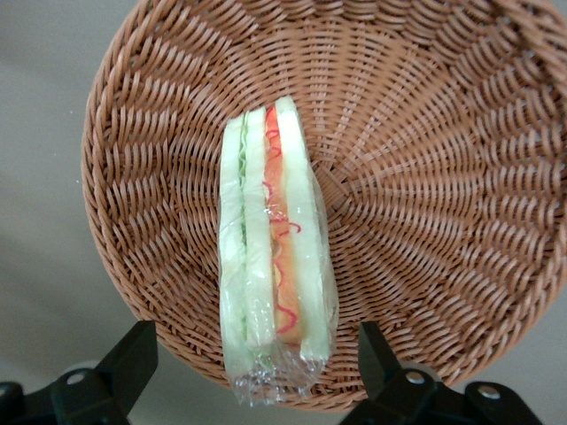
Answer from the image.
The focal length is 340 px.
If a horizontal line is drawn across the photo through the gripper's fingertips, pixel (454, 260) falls above it.
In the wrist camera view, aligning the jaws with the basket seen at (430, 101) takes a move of 4.0 inches to the right and 4.5 inches up.
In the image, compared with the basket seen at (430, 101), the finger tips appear lower.
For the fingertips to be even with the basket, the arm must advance 2.7 inches.
